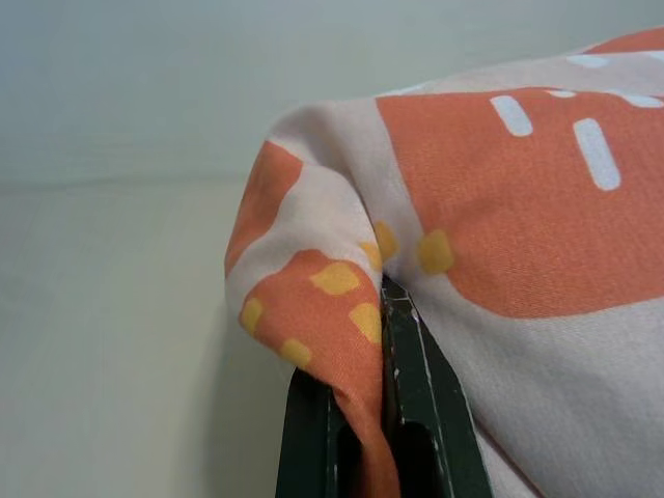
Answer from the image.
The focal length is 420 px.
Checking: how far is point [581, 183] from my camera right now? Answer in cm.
9.1cm
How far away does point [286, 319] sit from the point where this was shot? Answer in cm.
7.5cm
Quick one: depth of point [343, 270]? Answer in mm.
85mm
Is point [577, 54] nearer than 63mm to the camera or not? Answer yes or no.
no
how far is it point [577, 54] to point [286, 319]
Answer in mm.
143mm
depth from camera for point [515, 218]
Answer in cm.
9.0cm
